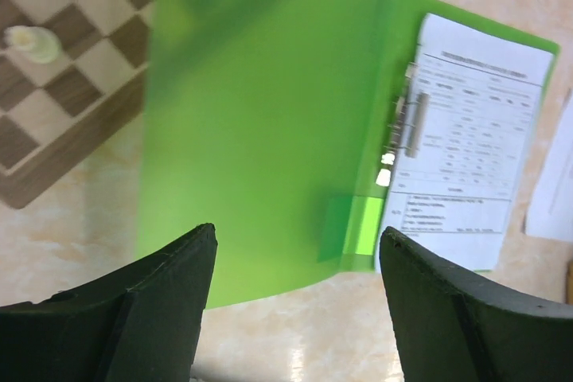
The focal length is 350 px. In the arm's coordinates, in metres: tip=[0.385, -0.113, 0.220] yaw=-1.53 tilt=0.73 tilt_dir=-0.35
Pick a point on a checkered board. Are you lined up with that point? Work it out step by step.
Checkered board: pixel (37, 113)
Where the gripper would land if lowered straight down: (226, 171)
Error right in the picture ≈ -0.144 m
Error up in the picture ≈ 0.053 m
Picture right, in the arm's axes = (cos(yaw), sin(yaw)) = (cos(-1.53), sin(-1.53)) = (0.041, -0.999)
Picture up, in the arm's axes = (-sin(yaw), cos(yaw)) = (0.999, 0.041)
Move = error right · picture right + error up · picture up = -0.144 · (0.041, -0.999) + 0.053 · (0.999, 0.041) = (0.047, 0.146) m
Target = tip + move = (0.385, -0.113) + (0.047, 0.146) = (0.432, 0.033) m
Distance to move = √(0.047² + 0.146²) = 0.153 m
Lined up (within 0.02 m)? 0.153 ≥ 0.02, so no
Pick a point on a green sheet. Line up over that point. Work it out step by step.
Green sheet: pixel (275, 72)
Where the gripper would land if lowered straight down: (226, 171)
Error right in the picture ≈ 0.048 m
Error up in the picture ≈ 0.094 m
Picture right, in the arm's axes = (cos(yaw), sin(yaw)) = (cos(-1.53), sin(-1.53)) = (0.041, -0.999)
Picture up, in the arm's axes = (-sin(yaw), cos(yaw)) = (0.999, 0.041)
Move = error right · picture right + error up · picture up = 0.048 · (0.041, -0.999) + 0.094 · (0.999, 0.041) = (0.096, -0.044) m
Target = tip + move = (0.385, -0.113) + (0.096, -0.044) = (0.481, -0.157) m
Distance to move = √(0.096² + (-0.044)²) = 0.106 m
Lined up already (within 0.02 m)? 0.106 ≥ 0.02, so no
